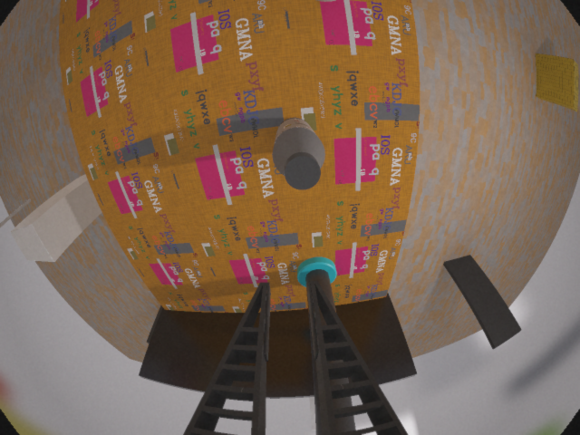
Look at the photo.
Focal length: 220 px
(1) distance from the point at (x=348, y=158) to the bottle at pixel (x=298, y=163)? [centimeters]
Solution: approx 20.8 cm
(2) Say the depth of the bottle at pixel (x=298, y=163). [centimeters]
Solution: I'd say 17.0 cm.
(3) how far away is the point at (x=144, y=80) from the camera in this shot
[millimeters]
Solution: That's 255 mm.
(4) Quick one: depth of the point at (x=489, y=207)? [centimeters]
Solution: Maybe 132.6 cm.
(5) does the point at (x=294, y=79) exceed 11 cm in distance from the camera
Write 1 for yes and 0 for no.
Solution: 1
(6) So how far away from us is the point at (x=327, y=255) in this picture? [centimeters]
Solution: The point at (x=327, y=255) sits about 46.2 cm away.
